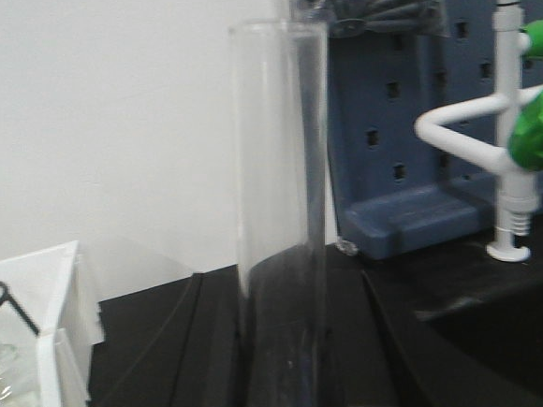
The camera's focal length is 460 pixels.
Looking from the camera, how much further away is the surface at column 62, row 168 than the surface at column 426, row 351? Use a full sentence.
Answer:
The surface at column 62, row 168 is farther from the camera than the surface at column 426, row 351 by 47.2 cm.
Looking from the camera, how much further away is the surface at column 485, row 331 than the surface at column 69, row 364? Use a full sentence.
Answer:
The surface at column 485, row 331 is farther from the camera than the surface at column 69, row 364 by 12.5 cm.
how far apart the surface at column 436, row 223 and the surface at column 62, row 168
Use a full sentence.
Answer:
Between the surface at column 436, row 223 and the surface at column 62, row 168, the distance is 44.7 cm.
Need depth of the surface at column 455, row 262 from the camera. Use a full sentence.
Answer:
The depth of the surface at column 455, row 262 is 55.4 cm.
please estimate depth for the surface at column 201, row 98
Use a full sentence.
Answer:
From the look of it, the surface at column 201, row 98 is 56.2 cm from the camera.
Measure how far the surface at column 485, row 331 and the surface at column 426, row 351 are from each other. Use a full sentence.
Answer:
The surface at column 485, row 331 and the surface at column 426, row 351 sit about 47.7 cm from each other.
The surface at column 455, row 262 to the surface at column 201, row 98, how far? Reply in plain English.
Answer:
Straight-line distance, the surface at column 455, row 262 to the surface at column 201, row 98: 36.0 cm.
